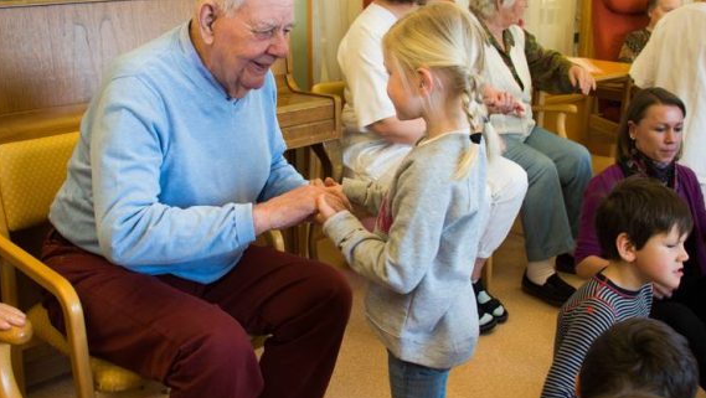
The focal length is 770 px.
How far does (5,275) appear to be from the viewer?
180 centimetres

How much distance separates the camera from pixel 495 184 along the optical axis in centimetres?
248

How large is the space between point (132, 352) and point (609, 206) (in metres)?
1.10

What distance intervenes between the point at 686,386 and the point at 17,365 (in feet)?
4.90

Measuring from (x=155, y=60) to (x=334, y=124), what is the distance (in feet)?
3.43

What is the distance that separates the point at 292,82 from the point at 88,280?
4.33 ft

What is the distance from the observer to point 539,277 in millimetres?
2819

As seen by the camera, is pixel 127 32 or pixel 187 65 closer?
pixel 187 65

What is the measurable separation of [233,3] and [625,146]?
4.40 feet

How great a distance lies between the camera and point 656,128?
220 centimetres

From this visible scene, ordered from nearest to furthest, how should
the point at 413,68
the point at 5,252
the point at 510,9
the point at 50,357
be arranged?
the point at 413,68 < the point at 5,252 < the point at 50,357 < the point at 510,9

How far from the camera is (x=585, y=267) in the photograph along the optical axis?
6.59ft

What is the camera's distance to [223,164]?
5.38 feet

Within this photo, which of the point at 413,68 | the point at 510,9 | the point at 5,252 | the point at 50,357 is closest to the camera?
the point at 413,68

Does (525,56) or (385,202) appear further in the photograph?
(525,56)

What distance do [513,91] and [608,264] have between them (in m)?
1.06

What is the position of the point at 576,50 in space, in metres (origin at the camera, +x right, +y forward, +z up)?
(1.38, 4.83, 0.92)

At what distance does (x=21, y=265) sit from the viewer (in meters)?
1.55

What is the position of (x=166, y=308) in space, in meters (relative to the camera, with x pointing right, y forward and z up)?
(-0.36, 1.48, -0.21)

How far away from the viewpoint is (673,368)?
1.29m

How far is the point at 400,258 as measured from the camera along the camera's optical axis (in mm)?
1310

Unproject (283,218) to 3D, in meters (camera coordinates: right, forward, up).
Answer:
(-0.14, 1.50, -0.04)
